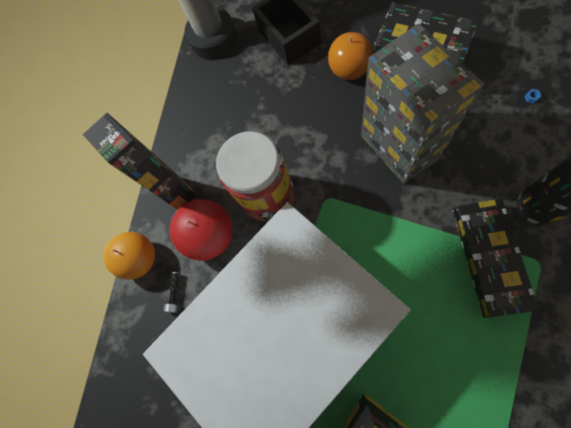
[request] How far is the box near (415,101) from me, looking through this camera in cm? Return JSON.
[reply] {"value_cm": 36.9}
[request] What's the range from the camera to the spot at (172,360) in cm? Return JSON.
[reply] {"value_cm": 41.3}
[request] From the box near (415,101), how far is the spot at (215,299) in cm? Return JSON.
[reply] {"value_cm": 30.1}
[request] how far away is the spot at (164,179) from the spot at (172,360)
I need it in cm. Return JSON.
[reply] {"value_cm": 21.6}
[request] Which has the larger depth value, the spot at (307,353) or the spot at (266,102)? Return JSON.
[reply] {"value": "spot at (266,102)"}
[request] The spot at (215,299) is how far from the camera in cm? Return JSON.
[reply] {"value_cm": 42.5}
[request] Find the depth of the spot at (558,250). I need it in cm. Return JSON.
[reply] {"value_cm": 47.2}
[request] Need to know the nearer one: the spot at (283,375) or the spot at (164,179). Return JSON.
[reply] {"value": "spot at (283,375)"}
